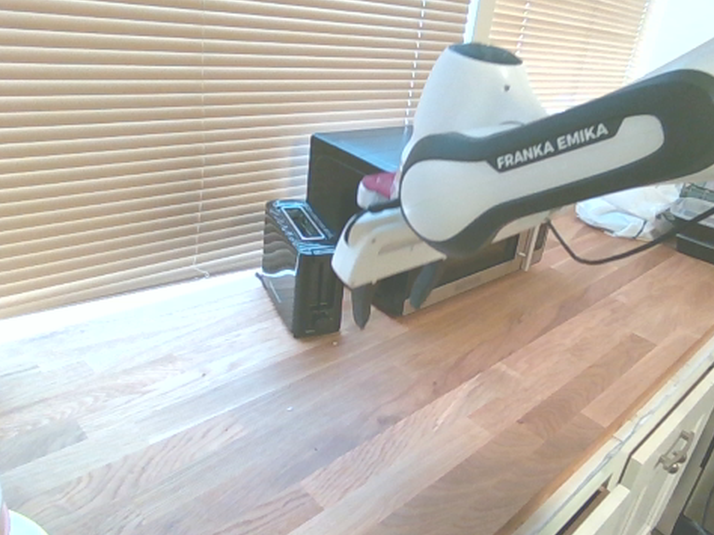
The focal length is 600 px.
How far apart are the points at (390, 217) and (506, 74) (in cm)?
18.1
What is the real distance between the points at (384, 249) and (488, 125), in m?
0.168
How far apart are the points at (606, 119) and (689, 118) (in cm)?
4.8
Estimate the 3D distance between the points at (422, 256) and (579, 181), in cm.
30.3
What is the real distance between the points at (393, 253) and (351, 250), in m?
0.053
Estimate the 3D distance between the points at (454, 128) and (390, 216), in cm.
11.7
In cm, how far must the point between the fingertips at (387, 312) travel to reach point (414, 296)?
4.2
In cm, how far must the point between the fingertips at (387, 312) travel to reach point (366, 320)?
4.9
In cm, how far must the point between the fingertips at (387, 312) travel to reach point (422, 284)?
5.6
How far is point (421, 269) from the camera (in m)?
0.745
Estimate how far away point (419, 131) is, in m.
0.567
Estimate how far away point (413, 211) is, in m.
0.476
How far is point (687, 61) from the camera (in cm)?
36.2
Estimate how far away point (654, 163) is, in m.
0.366
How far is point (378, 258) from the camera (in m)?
0.623
